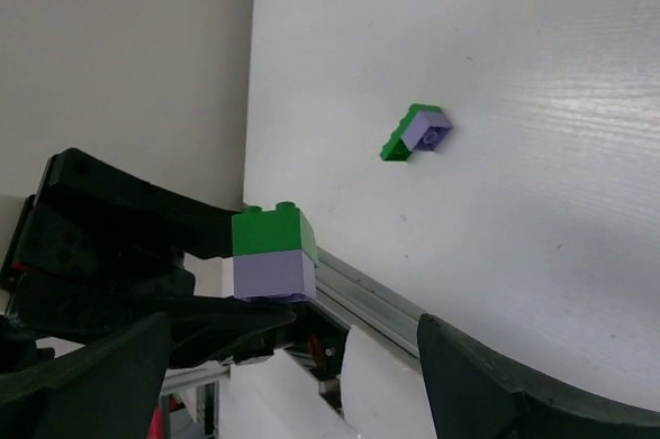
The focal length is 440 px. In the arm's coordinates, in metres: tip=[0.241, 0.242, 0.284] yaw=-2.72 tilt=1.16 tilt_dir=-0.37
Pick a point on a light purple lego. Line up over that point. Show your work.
Light purple lego: at (281, 275)
Spot straight below the gripper: (648, 262)
Error right in the picture: about -0.044 m
Error up in the picture: about 0.008 m (measured parallel to the ground, though from here the point appears below the landing spot)
Picture right, in the arm's axes = (cos(yaw), sin(yaw)) = (cos(-2.72), sin(-2.72)) = (-0.912, -0.409)
Picture up, in the arm's axes = (-sin(yaw), cos(yaw)) = (0.409, -0.912)
Move = error right * picture right + error up * picture up = -0.044 * (-0.912, -0.409) + 0.008 * (0.409, -0.912) = (0.043, 0.011) m
New position = tip + move = (0.241, 0.242) + (0.043, 0.011) = (0.284, 0.253) m
Distance to move = sqrt(0.043^2 + 0.011^2) = 0.044 m
Already lined up (within 0.02 m)? 0.044 >= 0.02, so no
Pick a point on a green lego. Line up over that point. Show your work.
Green lego: at (281, 229)
Spot straight below the gripper: (648, 262)
Error right in the picture: about -0.051 m
Error up in the picture: about 0.027 m
Picture right, in the arm's axes = (cos(yaw), sin(yaw)) = (cos(-2.72), sin(-2.72)) = (-0.912, -0.409)
Picture up, in the arm's axes = (-sin(yaw), cos(yaw)) = (0.409, -0.912)
Move = error right * picture right + error up * picture up = -0.051 * (-0.912, -0.409) + 0.027 * (0.409, -0.912) = (0.058, -0.004) m
New position = tip + move = (0.241, 0.242) + (0.058, -0.004) = (0.299, 0.238) m
Distance to move = sqrt(0.058^2 + (-0.004)^2) = 0.058 m
Already lined up (within 0.02 m)? 0.058 >= 0.02, so no
